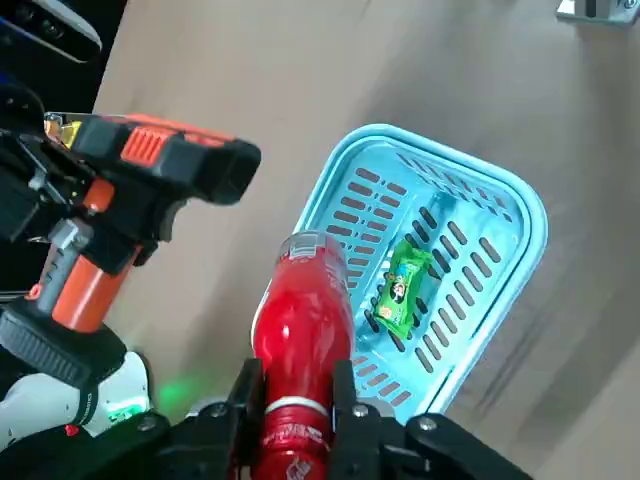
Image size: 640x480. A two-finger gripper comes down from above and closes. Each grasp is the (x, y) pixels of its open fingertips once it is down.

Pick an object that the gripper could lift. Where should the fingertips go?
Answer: [[386, 274], [425, 297]]

